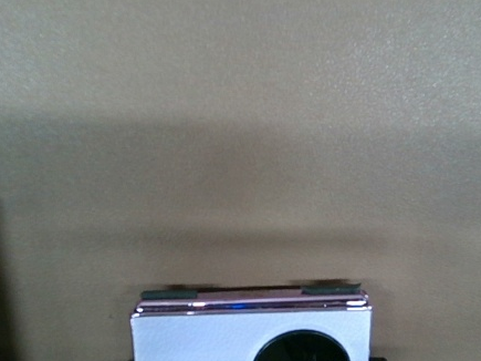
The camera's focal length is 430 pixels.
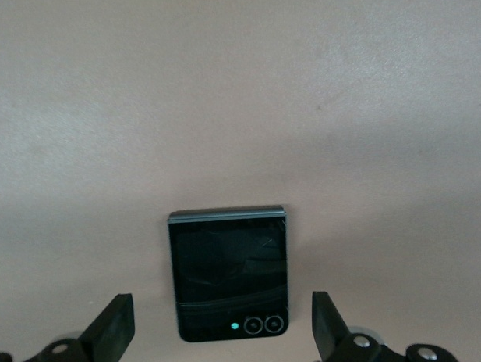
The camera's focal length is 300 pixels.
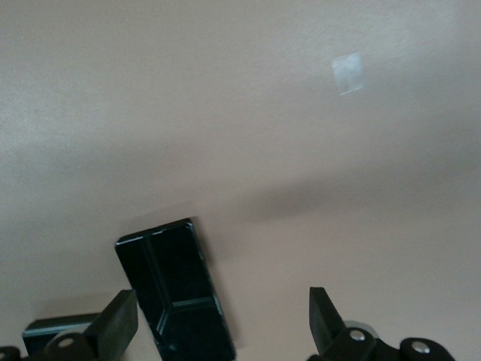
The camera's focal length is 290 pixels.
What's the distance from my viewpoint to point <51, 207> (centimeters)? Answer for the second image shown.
Roughly 18.9 centimeters

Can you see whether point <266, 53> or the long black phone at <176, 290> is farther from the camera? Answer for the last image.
The long black phone at <176, 290>

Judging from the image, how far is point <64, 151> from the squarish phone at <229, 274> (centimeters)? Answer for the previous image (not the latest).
Roughly 12.7 centimeters

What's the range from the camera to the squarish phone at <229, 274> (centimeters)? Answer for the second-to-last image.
Roughly 18.5 centimeters

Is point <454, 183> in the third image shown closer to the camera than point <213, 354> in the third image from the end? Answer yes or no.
No

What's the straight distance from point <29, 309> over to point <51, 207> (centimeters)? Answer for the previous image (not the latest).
Roughly 7.0 centimeters

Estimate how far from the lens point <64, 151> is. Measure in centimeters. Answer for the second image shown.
Roughly 18.5 centimeters

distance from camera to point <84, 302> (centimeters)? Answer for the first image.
Roughly 14.4 centimeters

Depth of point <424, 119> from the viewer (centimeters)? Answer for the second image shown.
Roughly 19.2 centimeters

